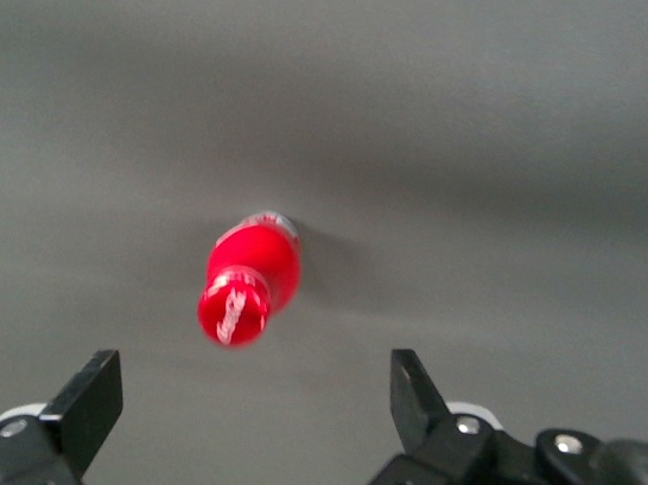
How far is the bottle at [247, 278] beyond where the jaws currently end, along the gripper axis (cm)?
4.3cm ahead.
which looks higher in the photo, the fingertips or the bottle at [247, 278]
The bottle at [247, 278] is higher in the photo.
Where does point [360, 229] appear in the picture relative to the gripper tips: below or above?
In the picture, point [360, 229] is above the gripper tips.
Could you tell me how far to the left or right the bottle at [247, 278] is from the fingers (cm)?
From here, 0.4cm to the left.
